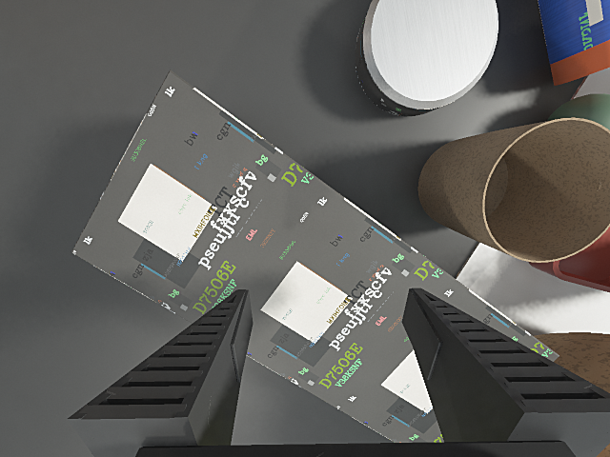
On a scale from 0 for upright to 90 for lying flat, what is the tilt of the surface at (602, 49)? 45 degrees
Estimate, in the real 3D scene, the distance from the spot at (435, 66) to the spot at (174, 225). 18 cm
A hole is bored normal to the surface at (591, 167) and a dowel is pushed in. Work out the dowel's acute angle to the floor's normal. 90 degrees
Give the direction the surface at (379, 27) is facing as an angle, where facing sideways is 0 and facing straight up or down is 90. 90 degrees
